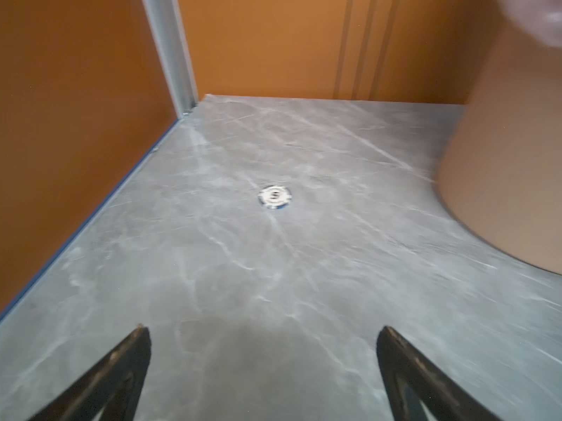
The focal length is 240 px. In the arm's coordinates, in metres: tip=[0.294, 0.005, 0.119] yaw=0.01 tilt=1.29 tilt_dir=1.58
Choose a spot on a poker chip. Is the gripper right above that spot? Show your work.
Poker chip: pixel (274, 197)
Where the gripper would land: (265, 401)
Error right in the picture ≈ 0.016 m
Error up in the picture ≈ 0.194 m
Picture right, in the arm's axes = (cos(yaw), sin(yaw)) = (cos(0.01), sin(0.01)) = (1.000, 0.010)
Picture up, in the arm's axes = (-sin(yaw), cos(yaw)) = (-0.010, 1.000)
Move = error right × picture right + error up × picture up = 0.016 × (1.000, 0.010) + 0.194 × (-0.010, 1.000) = (0.014, 0.194) m
New position = tip + move = (0.294, 0.005) + (0.014, 0.194) = (0.308, 0.199) m
Distance to move = √(0.014² + 0.194²) = 0.195 m
Lined up (within 0.02 m)? 0.195 ≥ 0.02, so no
